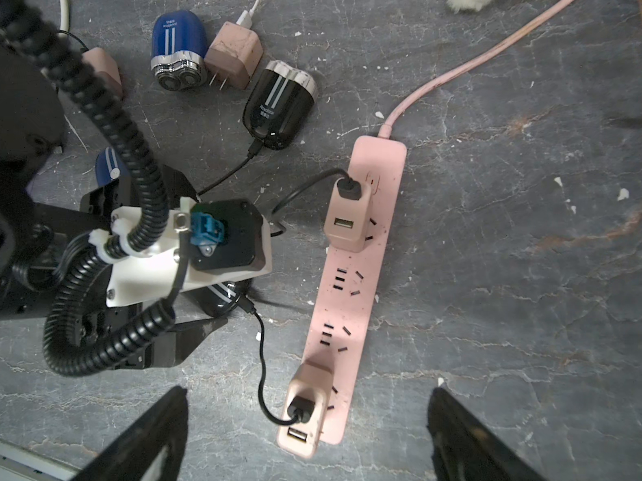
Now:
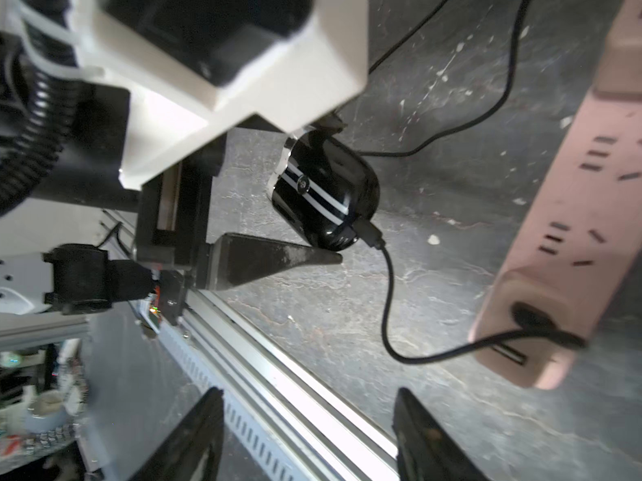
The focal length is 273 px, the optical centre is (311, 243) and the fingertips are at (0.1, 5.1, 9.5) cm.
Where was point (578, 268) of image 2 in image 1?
[340, 353]
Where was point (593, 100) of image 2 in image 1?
[333, 248]
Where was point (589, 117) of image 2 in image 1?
[332, 256]
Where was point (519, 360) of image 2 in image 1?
[303, 438]
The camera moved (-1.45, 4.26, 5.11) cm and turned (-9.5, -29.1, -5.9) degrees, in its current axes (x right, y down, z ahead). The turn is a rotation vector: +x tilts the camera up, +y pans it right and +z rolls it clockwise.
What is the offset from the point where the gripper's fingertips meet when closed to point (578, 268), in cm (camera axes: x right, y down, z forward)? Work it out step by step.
Match in image 1: (340, 353)
Lens distortion: small
With the camera's turn undone = (340, 353) rotated by (9.5, 29.1, 5.9) degrees = (484, 329)
Shift in x = 484 − 578 = -94 px
Pixels from centre = 484 − 311 = 173 px
Depth = (focal length × move right − pixels from centre × move ahead) ÷ shift = (273 × (-1.45) − 173 × 5.11) ÷ (-94) = (-395.85 − 884.03) ÷ (-94) = -1279.88 ÷ (-94) = 13.6 cm
Right of the camera = (x − centre x) × depth ÷ focal length = (578 − 311) × 13.6 ÷ 273 = 13.3 cm
Down from the camera = (y − centre y) × depth ÷ focal length = (268 − 243) × 13.6 ÷ 273 = 1.2 cm
From the fingertips = (right, down, depth) − fingertips = (13.3, 1.2, 13.6) − (0.1, 5.1, 9.5) = (13.2, -3.9, 4.1) cm
Between the fingers? no
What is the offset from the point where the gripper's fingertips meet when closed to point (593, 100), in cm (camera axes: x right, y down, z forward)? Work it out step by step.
Match in image 1: (333, 248)
Lens distortion: small, but non-square pixels can throw off triangulation
Depth by eye ≈ 13.9 cm
Right of the camera ≈ 14.4 cm
Down from the camera ≈ -6.8 cm
From the fingertips = (right, down, depth) − fingertips = (14.4, -6.8, 13.9) − (0.1, 5.1, 9.5) = (14.3, -11.9, 4.4) cm
Between the fingers? no
